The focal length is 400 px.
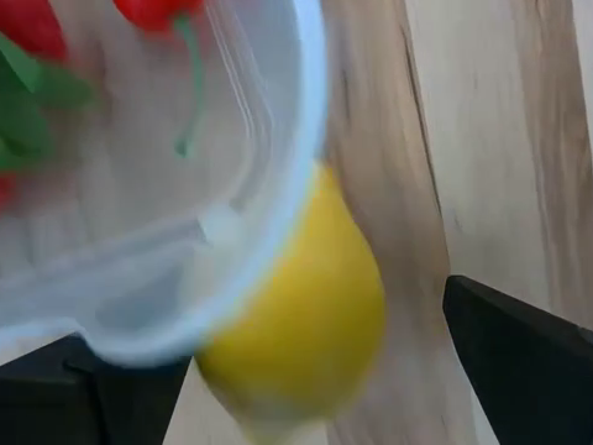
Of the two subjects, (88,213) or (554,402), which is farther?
(88,213)

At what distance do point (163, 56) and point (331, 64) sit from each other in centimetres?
4.2

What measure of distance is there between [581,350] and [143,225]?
98 mm

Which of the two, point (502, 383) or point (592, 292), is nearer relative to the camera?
point (502, 383)

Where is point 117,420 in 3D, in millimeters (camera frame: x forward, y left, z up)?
(64, 29, -32)

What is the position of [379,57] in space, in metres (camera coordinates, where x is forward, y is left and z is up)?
(0.101, -0.021, 0.041)

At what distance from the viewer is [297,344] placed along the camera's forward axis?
87mm

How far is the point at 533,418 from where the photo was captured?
74 mm

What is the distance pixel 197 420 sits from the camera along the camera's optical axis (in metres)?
0.111

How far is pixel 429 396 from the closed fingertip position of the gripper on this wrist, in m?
0.039

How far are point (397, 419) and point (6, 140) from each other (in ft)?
0.387

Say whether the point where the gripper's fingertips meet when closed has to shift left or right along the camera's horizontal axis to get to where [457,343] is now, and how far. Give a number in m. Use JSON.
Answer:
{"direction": "right", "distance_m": 0.030}

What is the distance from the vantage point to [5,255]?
10.5cm

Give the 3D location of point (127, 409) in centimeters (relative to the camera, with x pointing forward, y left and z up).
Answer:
(6.7, 2.9, -3.2)

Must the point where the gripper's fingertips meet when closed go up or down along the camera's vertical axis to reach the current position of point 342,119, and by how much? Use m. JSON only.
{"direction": "up", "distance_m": 0.046}

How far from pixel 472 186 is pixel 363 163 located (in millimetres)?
29

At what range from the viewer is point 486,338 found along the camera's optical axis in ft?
0.286

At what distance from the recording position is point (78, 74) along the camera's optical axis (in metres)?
0.099

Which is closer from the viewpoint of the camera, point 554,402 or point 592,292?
point 554,402

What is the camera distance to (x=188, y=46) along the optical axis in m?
0.100

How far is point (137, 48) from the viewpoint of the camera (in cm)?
10.0

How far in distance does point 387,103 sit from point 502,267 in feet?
0.175

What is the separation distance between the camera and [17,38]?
7.9cm

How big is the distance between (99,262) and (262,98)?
0.199 ft

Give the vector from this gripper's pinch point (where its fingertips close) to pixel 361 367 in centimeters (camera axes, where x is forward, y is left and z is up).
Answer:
(-1.6, -0.5, -1.4)
